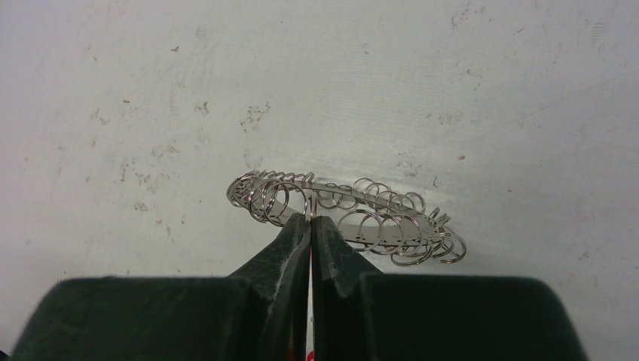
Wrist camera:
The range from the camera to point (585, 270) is 8.8in.
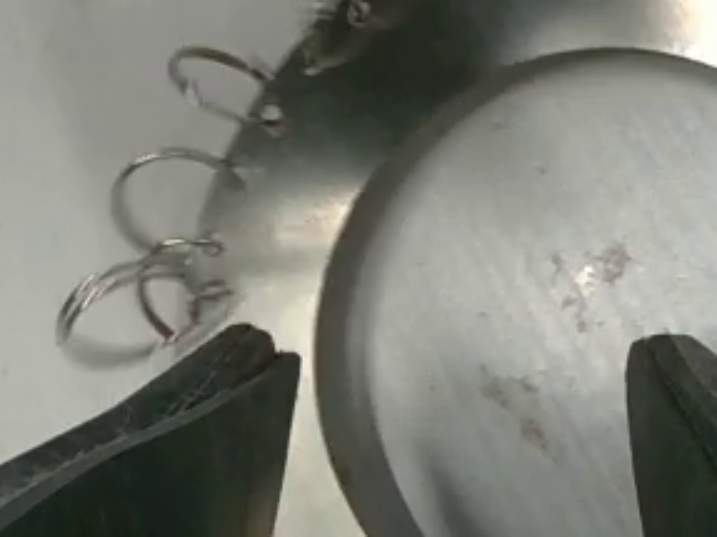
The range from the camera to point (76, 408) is 8.4in.
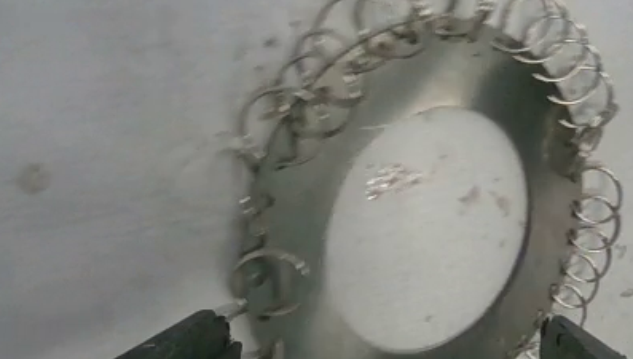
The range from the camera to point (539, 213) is 10.0in.
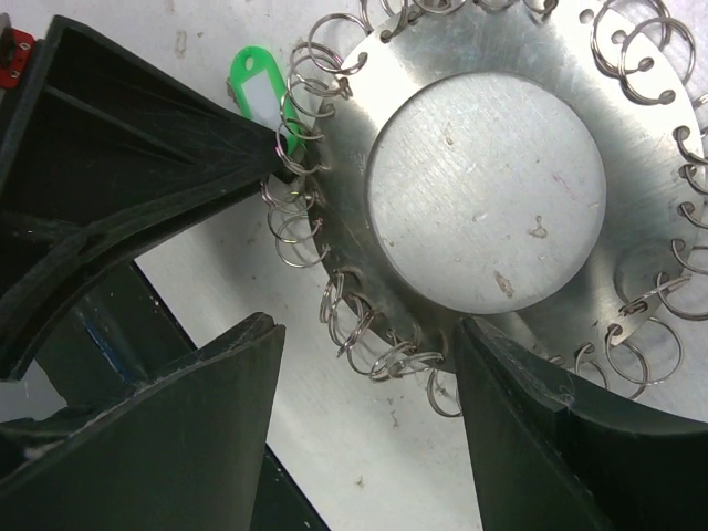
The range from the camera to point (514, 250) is 6.7in.
